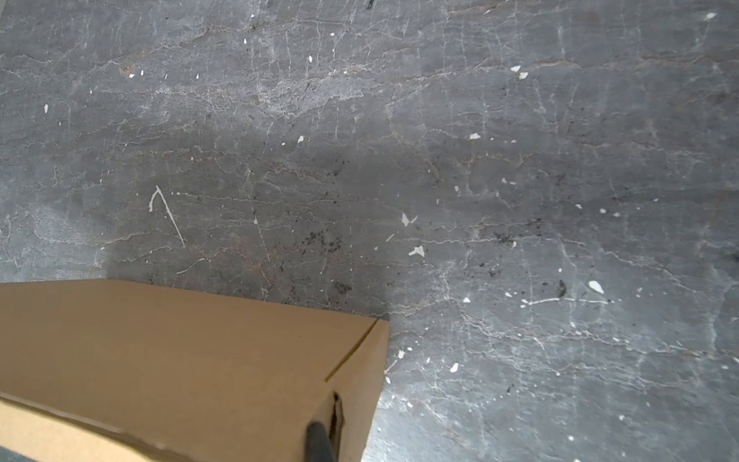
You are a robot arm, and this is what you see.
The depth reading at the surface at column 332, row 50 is 305 mm.
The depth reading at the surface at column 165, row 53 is 333 mm.
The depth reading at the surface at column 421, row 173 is 279 mm.
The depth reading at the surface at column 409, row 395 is 257 mm.
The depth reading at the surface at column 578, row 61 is 277 mm.
